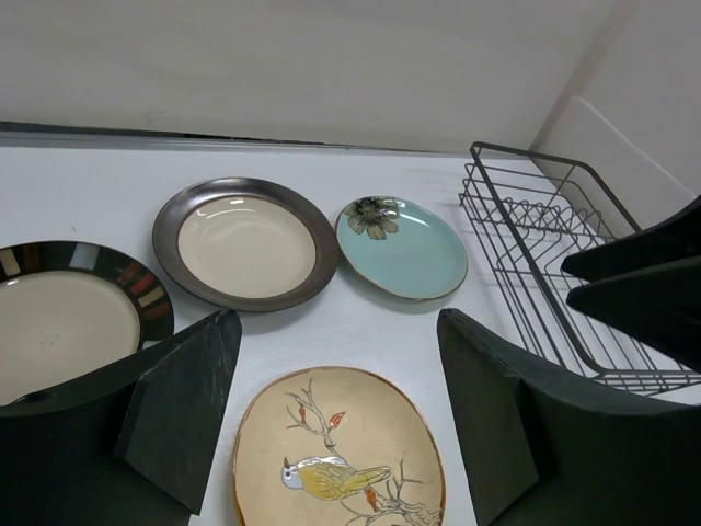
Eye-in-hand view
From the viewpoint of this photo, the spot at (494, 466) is 9 cm away.
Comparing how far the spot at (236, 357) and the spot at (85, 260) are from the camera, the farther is the spot at (85, 260).
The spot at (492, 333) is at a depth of 12 cm.
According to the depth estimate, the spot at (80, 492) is 7 cm from the camera.
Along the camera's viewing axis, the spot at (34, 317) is 41 cm out.
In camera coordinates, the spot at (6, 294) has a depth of 41 cm.
